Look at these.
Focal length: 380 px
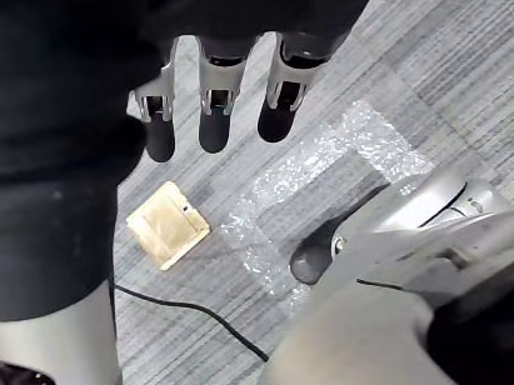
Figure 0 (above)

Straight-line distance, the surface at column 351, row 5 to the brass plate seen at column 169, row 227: 52.2cm.
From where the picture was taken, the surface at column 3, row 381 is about 6.1cm away.
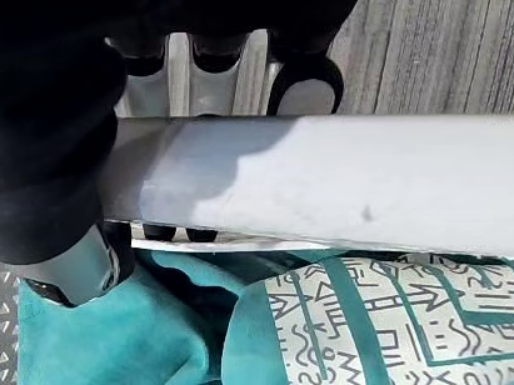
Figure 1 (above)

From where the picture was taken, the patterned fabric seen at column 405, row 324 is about 11.6cm away.
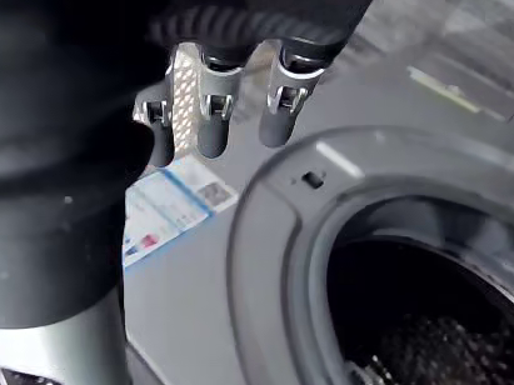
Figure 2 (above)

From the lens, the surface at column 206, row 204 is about 29.3cm away.
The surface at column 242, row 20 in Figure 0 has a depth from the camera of 8.0cm.
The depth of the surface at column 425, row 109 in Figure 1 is 56.4cm.
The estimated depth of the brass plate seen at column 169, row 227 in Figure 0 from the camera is 57.8cm.
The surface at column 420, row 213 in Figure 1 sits 7.9cm from the camera.
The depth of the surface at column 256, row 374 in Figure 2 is 22.0cm.
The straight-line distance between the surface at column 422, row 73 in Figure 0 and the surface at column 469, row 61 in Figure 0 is 5.8cm.
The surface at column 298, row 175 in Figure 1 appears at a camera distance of 8.0cm.
